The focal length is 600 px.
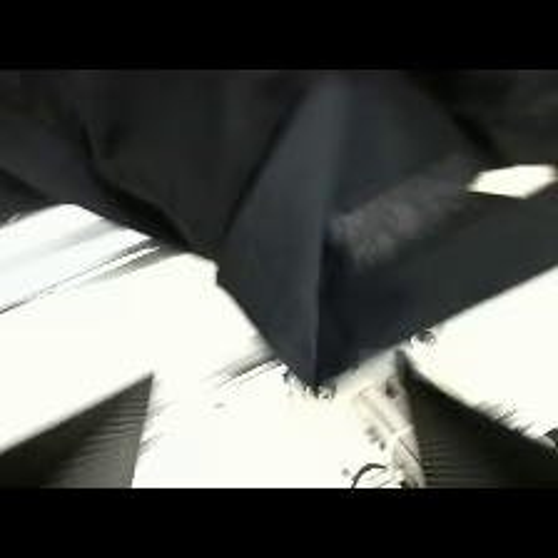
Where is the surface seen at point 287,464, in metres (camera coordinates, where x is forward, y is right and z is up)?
(0.336, 0.015, -0.099)

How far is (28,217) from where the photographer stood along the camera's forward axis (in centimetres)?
25.5

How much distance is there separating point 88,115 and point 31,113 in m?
0.02

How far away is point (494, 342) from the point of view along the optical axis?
1.134 ft

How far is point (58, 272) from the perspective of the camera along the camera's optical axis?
267mm

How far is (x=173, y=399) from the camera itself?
31.1cm

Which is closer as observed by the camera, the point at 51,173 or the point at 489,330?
the point at 51,173

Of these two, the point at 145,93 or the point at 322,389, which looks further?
the point at 322,389

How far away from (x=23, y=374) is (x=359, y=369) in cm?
17.0

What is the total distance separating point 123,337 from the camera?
28.9cm

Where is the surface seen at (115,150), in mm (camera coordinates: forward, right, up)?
(242, -58, 56)

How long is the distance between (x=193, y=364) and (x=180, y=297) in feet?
0.13

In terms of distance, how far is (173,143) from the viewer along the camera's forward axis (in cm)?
24.3

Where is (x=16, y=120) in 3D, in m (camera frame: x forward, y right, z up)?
(0.228, -0.093, 0.064)

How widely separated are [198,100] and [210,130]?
13 millimetres

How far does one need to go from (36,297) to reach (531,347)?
27.8 cm

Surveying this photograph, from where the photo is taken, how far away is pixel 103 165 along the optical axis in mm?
246

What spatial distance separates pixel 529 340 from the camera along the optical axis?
354 mm

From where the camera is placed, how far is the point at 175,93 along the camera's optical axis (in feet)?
0.77

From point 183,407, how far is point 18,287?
0.341 ft
